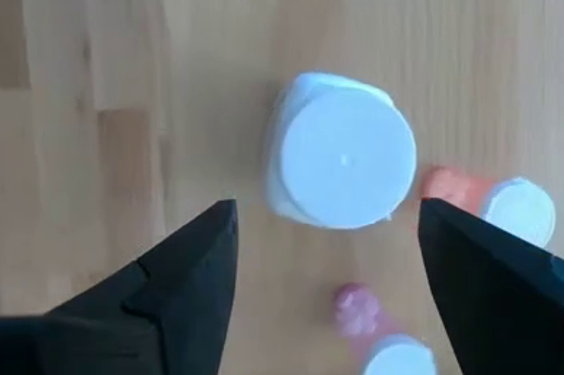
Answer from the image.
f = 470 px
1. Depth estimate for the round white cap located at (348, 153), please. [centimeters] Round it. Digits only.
13
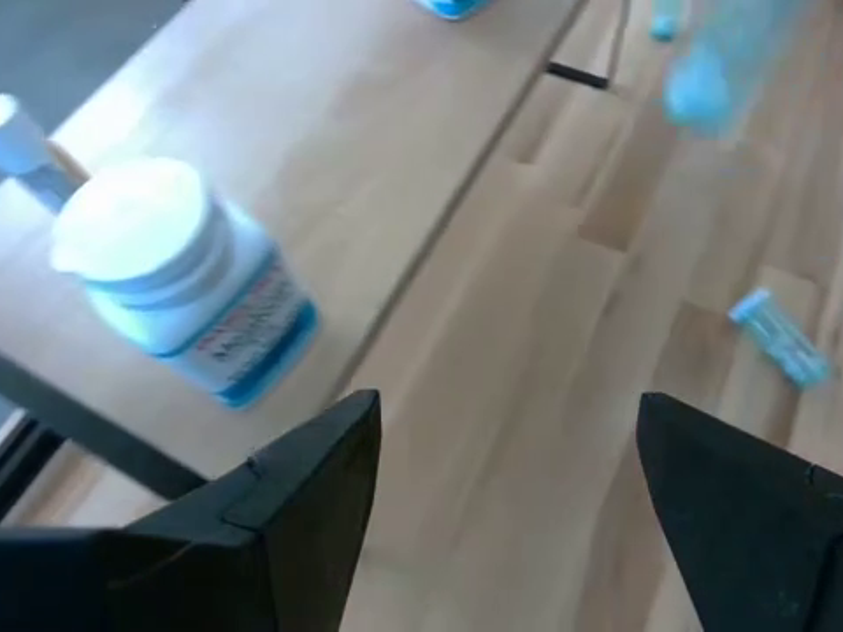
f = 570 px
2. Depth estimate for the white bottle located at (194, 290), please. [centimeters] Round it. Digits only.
15
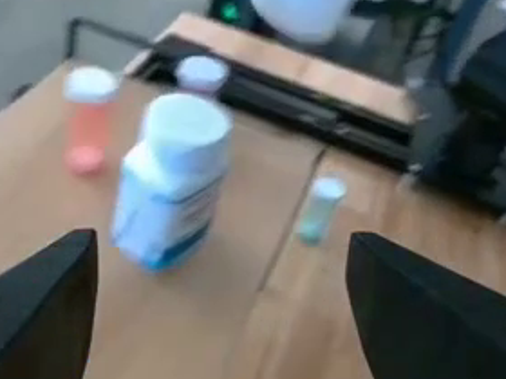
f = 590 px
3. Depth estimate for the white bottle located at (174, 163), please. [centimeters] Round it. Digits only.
27
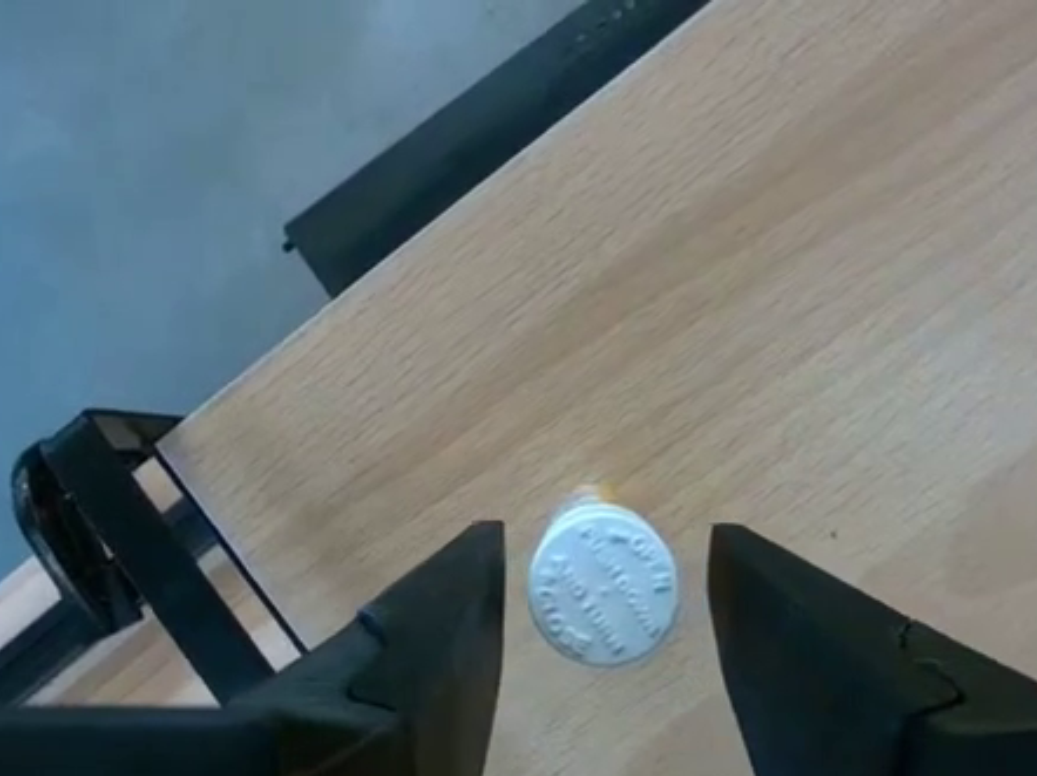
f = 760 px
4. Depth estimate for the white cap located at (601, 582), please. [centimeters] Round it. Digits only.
9
